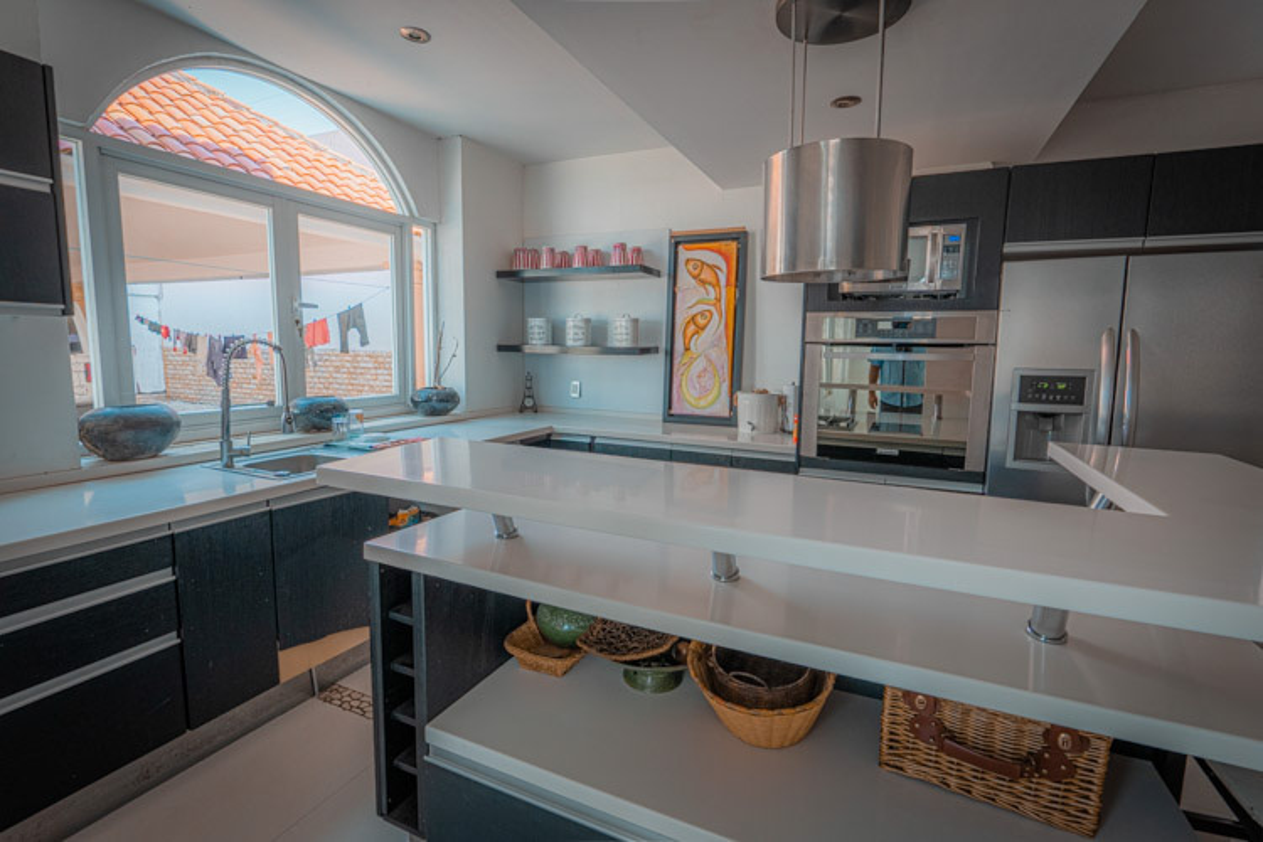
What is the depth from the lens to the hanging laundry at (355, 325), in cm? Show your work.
Edge pixels: (355, 303), (362, 347)
True span across the line of sight ≈ 24.9 cm
Span in the image = √((362 − 355)² + (347 − 303)²) = 45 px
Focal length ≈ 580 px
Distance = focal length × true span / span in the image = 580 × 24.9 / 45 = 320.9 cm
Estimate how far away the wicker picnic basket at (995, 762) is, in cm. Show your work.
Edge pixels: (880, 737), (1103, 789)
True span across the line of sight ≈ 37.9 cm
Span in the image = √((1103 − 880)² + (789 − 737)²) = 229 px
Distance = focal length × true span / span in the image = 580 × 37.9 / 229 = 96.0 cm
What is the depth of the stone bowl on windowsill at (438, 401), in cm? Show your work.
Edge pixels: (410, 400), (460, 400)
True span across the line of sight ≈ 29.9 cm
Span in the image = 460 − 410 = 50 px
Distance = focal length × true span / span in the image = 580 × 29.9 / 50 = 346.8 cm
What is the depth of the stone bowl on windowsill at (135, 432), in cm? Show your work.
Edge pixels: (78, 435), (180, 428)
True span across the line of sight ≈ 37.5 cm
Span in the image = √((180 − 78)² + (435 − 428)²) = 102 px
Distance = focal length × true span / span in the image = 580 × 37.5 / 102 = 213.2 cm
